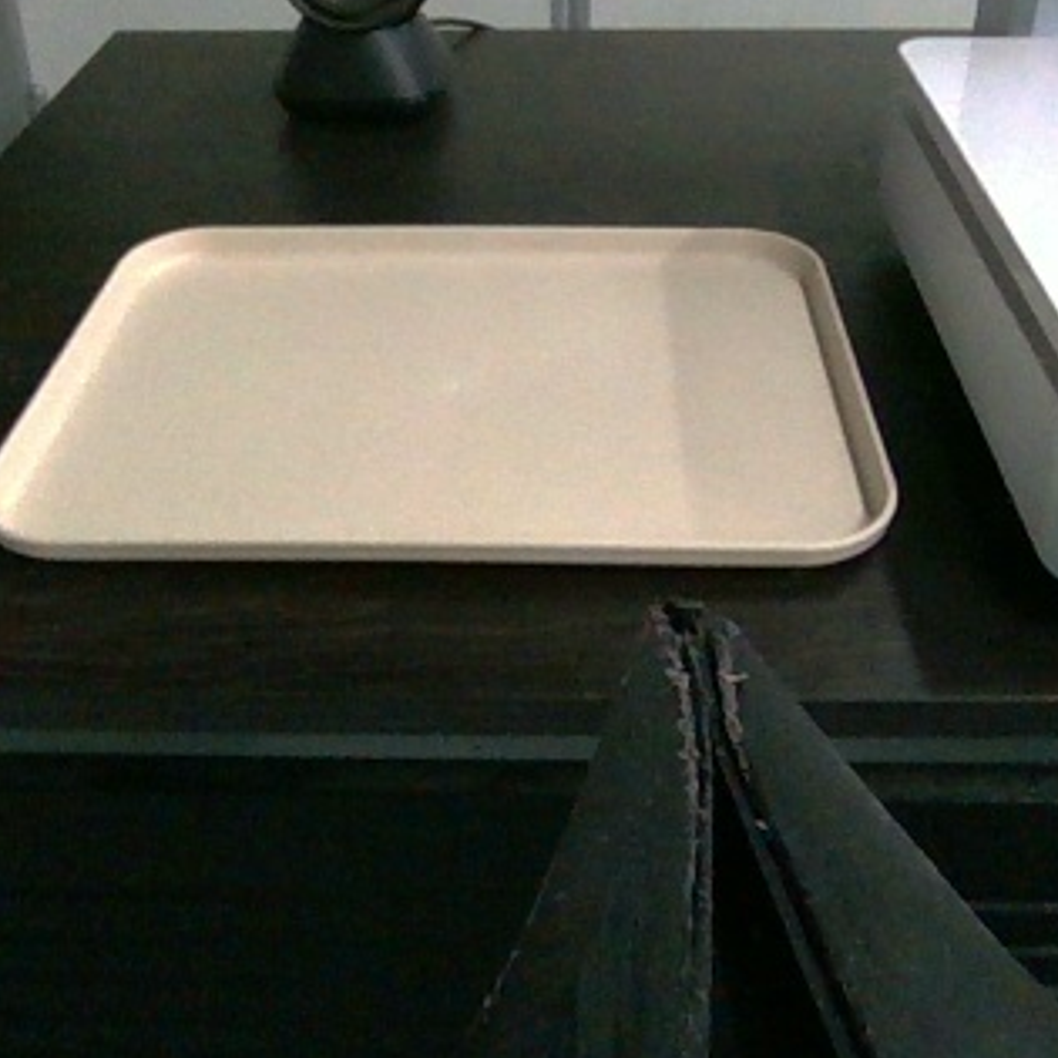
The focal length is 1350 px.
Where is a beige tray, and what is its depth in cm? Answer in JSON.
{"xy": [270, 394], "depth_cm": 51.1}
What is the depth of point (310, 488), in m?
0.459
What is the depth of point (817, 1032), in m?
0.068
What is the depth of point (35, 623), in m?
0.408
